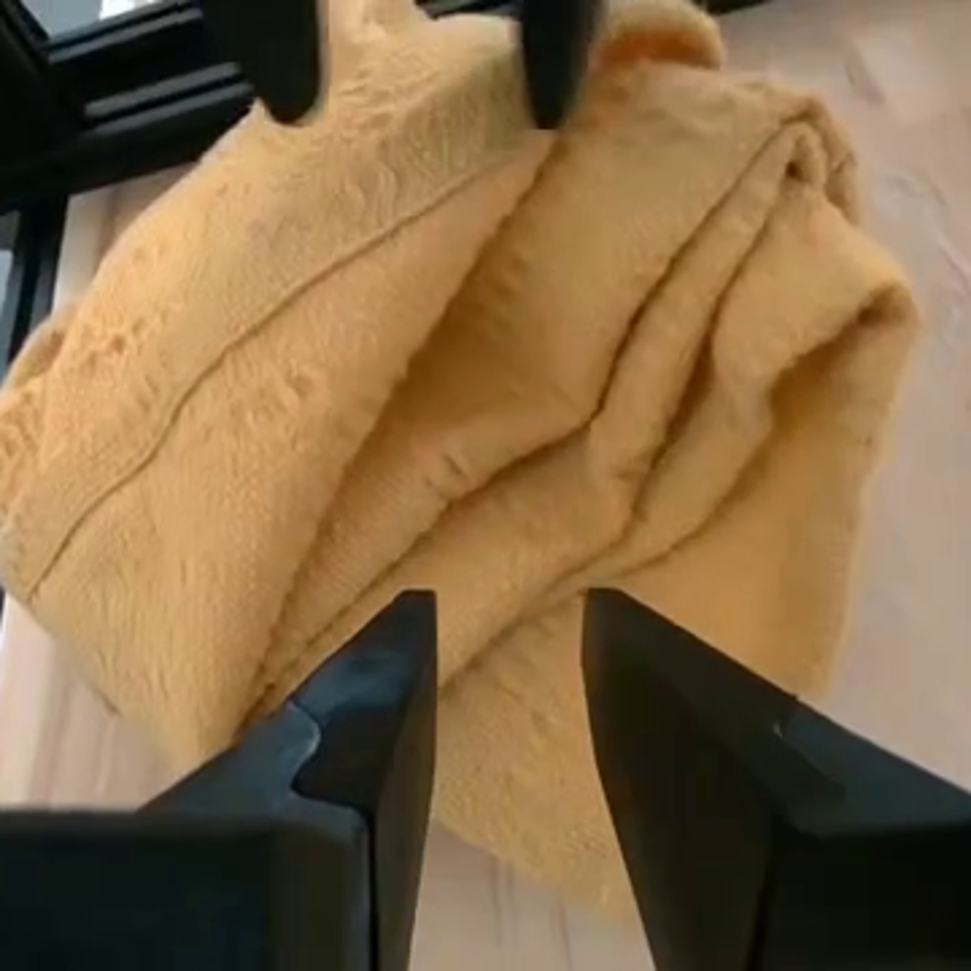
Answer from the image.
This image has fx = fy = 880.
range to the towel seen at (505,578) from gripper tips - 0.05m.
